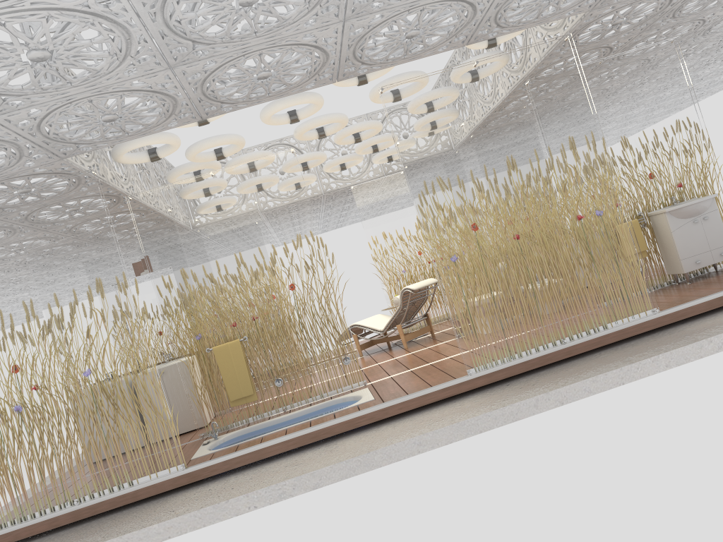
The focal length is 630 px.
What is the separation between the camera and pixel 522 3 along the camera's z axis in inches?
198

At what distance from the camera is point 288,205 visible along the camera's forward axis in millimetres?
6556

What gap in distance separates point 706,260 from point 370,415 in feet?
13.1

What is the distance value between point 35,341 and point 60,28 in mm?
2648

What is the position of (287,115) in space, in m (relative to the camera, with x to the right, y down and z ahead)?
(-0.83, -1.74, 7.01)

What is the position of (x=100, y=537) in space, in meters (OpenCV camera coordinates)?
(-1.90, 1.95, 4.57)

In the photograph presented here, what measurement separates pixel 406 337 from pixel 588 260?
346cm

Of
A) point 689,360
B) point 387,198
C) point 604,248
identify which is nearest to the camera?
point 689,360

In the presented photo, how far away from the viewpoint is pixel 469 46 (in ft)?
20.8

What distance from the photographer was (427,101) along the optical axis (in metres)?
5.44

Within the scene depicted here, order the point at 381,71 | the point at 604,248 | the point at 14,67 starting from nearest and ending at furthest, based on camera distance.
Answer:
the point at 14,67 → the point at 604,248 → the point at 381,71

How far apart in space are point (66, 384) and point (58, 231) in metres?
1.25

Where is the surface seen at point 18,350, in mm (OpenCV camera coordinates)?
(-2785, 645, 5088)

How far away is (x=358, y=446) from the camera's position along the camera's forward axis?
16.0ft

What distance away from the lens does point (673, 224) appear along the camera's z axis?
21.5 ft

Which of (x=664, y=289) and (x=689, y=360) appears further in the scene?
(x=664, y=289)

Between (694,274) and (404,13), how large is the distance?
4.53 m

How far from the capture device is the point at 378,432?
5.12 metres

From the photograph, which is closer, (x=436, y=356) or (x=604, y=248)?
(x=604, y=248)

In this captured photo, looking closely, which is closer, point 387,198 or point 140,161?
point 140,161

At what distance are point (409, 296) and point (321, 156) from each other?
2672 millimetres

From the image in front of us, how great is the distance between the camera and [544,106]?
5519 millimetres

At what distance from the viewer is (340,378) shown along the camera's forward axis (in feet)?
21.4
